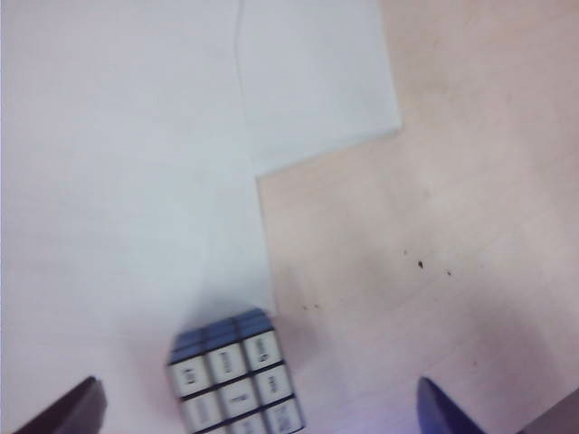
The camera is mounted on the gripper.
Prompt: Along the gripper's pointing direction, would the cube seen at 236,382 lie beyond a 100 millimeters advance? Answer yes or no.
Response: no

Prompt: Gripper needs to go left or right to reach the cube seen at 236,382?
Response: left

